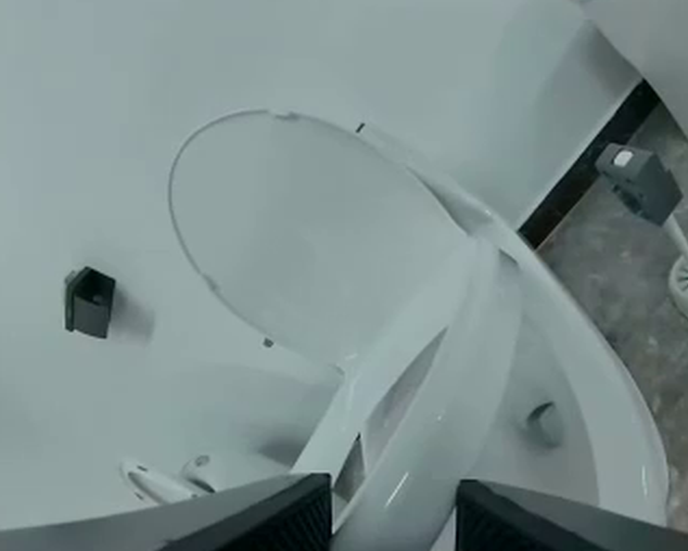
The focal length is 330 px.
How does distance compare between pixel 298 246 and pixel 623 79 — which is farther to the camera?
pixel 623 79

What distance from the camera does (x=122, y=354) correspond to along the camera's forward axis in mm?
1014

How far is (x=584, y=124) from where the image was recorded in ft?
2.221

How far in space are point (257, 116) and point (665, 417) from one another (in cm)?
79.0

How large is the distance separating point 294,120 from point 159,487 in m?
1.147

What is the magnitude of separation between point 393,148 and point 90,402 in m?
1.474

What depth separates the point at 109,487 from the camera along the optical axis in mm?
1265

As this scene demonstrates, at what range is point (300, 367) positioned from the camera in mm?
1045

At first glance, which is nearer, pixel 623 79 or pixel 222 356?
pixel 623 79

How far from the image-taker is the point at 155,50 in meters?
0.615

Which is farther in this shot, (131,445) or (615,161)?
(131,445)

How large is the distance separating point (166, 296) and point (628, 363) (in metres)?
1.144

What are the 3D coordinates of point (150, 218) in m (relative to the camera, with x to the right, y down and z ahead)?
(-0.493, -0.154, 0.799)

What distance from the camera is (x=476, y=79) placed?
65.1cm

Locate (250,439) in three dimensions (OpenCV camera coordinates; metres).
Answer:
(-0.398, 0.659, 1.234)

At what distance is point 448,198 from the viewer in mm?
433

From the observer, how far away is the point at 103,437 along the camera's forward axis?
1241 mm

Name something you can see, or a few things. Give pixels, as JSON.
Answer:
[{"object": "seat", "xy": [439, 363]}]
